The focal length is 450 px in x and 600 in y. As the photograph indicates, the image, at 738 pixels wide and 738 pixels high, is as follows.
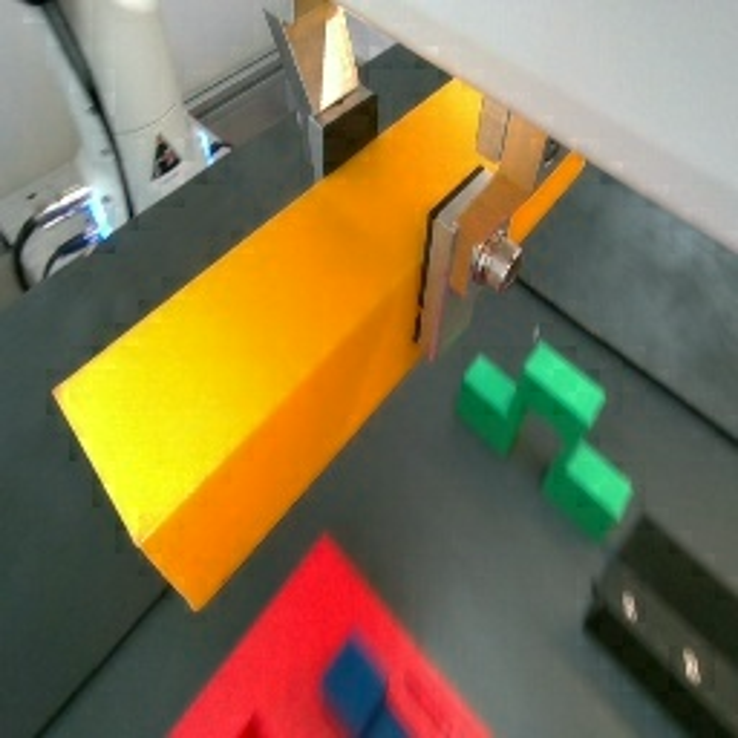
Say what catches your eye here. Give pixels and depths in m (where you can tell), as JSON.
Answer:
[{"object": "green stepped block", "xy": [549, 422]}, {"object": "dark L-shaped fixture", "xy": [670, 618], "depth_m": 0.373}, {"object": "long yellow-orange rectangular bar", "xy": [275, 361], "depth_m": 0.111}]

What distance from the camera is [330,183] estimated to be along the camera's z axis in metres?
0.143

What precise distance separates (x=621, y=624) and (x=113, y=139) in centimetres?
55.7

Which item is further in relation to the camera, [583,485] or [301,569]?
[583,485]

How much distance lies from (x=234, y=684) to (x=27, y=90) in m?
0.764

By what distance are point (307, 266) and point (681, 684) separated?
14.14 inches

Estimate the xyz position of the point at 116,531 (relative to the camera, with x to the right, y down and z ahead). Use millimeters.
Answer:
(-196, 97, 361)

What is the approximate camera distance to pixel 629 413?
18.67 inches

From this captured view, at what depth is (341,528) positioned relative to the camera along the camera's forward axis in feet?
1.363

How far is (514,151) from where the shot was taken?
0.360 feet

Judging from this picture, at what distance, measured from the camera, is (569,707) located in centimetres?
34.7

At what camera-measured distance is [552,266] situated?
0.543 m

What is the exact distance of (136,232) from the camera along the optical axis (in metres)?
0.367

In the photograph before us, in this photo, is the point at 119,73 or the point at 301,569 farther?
the point at 119,73

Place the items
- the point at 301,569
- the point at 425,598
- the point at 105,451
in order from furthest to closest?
the point at 425,598
the point at 301,569
the point at 105,451

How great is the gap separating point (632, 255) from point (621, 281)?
2.4 cm

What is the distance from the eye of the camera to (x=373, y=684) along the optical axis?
258mm

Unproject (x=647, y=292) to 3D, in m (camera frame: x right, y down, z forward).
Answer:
(0.319, -0.066, 0.497)
